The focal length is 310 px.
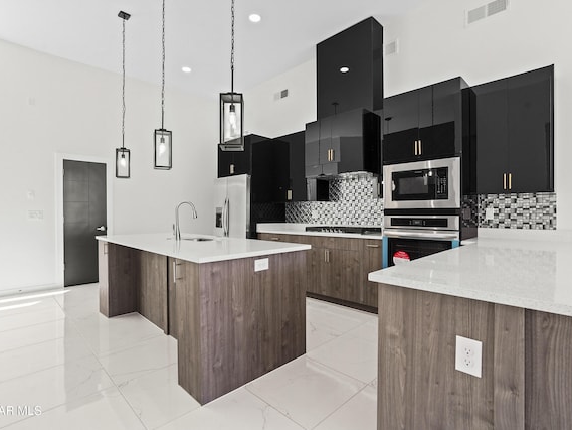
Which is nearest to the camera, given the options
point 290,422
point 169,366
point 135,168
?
point 290,422

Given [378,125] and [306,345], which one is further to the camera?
[378,125]

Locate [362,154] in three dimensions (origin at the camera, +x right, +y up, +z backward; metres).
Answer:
(0.92, 0.72, -3.70)

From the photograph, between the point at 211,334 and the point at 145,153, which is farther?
the point at 145,153

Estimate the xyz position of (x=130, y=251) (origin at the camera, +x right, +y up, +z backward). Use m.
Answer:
(-1.77, -0.41, -3.59)

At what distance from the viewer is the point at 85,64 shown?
5.12 metres

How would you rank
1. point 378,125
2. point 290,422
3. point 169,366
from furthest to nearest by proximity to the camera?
point 378,125, point 169,366, point 290,422

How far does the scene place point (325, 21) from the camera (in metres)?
3.95

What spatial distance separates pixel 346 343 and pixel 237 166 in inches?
148

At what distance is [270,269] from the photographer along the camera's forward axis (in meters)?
2.31

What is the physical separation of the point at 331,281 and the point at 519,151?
7.74 feet

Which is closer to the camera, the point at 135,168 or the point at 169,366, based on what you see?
the point at 169,366

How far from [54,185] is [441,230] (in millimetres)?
5398

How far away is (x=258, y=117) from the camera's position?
613 centimetres

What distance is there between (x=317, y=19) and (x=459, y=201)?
2.86 meters

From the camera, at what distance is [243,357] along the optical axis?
2.15 metres

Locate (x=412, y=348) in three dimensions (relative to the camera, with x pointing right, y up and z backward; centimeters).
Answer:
(47, -50, -114)

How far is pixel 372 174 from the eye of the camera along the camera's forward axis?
392 cm

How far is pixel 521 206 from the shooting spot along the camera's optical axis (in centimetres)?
294

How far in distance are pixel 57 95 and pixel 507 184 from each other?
6.12 m

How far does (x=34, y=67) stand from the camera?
4686 mm

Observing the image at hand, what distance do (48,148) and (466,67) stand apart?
18.9 feet

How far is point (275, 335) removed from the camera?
235 cm
